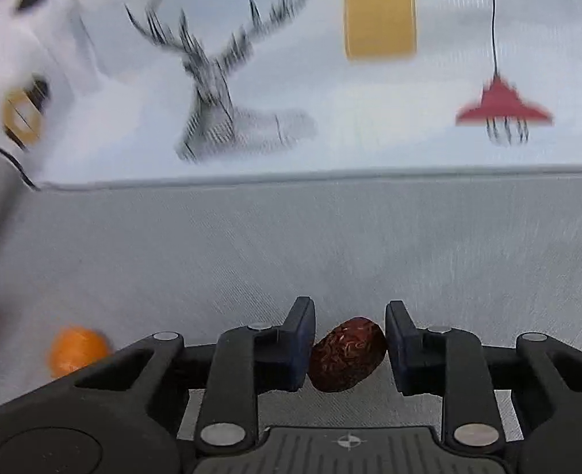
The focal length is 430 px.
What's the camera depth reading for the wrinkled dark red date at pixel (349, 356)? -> That's 13 centimeters.
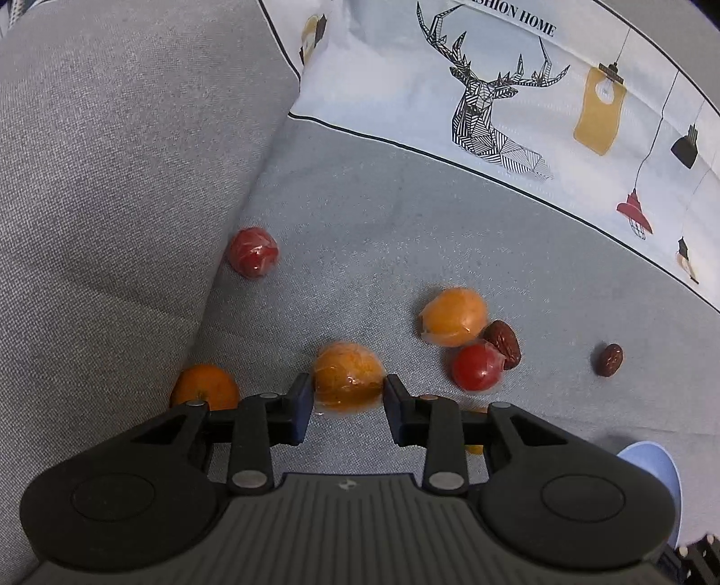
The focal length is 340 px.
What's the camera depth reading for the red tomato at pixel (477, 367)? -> That's 19 centimeters.
